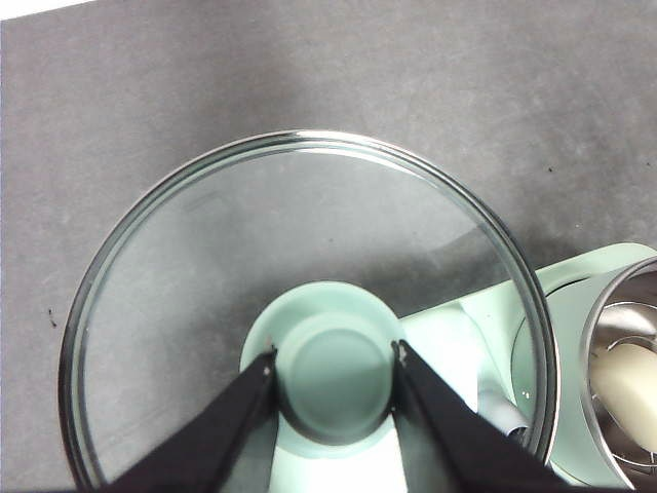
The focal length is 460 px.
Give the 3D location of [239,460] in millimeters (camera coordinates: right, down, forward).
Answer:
(-17, 38, 83)

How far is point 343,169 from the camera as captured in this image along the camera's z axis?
42.7 cm

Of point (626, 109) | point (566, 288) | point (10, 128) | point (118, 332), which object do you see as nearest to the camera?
point (566, 288)

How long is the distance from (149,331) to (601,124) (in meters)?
0.463

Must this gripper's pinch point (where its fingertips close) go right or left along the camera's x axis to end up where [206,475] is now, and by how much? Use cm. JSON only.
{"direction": "left", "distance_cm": 2.1}

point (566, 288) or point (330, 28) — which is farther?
point (330, 28)

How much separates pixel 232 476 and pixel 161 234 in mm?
340

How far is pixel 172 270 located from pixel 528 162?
0.340m

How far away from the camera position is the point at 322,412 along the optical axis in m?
0.103

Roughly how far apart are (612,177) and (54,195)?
50.8 cm

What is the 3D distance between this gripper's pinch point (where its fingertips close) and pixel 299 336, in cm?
2.1

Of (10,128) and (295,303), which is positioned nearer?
(295,303)

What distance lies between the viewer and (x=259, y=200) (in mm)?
410

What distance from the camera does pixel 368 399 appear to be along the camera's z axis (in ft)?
0.343

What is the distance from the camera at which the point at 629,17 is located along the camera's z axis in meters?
0.501

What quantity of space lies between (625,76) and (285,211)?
0.378m

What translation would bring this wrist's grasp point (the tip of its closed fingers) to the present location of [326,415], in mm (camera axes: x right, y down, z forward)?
(-3, 8, -20)

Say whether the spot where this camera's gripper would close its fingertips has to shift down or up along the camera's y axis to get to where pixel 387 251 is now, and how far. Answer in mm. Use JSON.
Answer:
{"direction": "up", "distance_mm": 26}

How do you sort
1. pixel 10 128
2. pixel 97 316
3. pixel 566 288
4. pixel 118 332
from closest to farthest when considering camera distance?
pixel 97 316 < pixel 566 288 < pixel 118 332 < pixel 10 128

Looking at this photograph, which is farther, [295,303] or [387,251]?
[387,251]

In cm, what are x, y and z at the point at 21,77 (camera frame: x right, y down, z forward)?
(-28.1, -15.1, 41.6)

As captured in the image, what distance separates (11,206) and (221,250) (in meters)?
0.176

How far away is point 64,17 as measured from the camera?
0.434 meters

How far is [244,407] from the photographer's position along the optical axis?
0.292ft

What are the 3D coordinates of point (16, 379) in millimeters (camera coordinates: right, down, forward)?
(-246, 102, 360)

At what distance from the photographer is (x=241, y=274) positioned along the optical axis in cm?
39.6

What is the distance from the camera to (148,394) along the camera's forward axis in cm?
36.7
